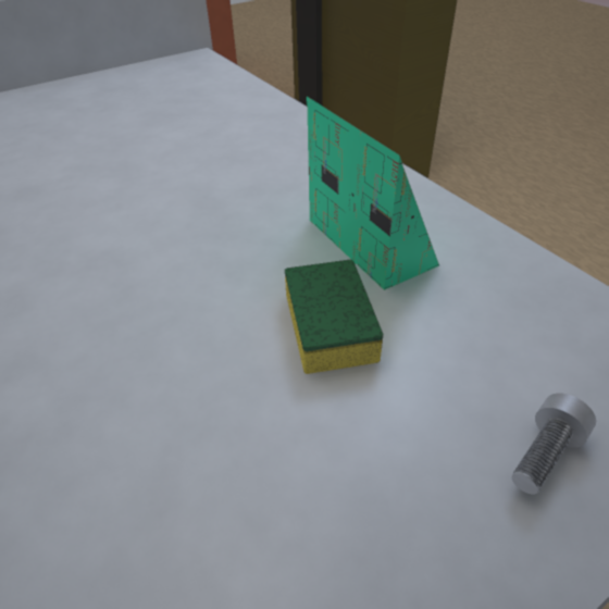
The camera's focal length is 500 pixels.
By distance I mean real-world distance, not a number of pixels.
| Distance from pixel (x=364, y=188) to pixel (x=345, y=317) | 13.1 cm |
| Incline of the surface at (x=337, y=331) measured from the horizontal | 0° |
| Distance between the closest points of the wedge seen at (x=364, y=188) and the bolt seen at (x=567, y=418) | 18.8 cm |
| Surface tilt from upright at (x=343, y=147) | 0° |
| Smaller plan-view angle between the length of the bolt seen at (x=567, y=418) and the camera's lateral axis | 47° |
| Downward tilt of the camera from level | 44° |
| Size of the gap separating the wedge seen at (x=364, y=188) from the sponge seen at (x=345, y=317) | 2.6 cm |
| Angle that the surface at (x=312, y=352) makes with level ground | 88° |
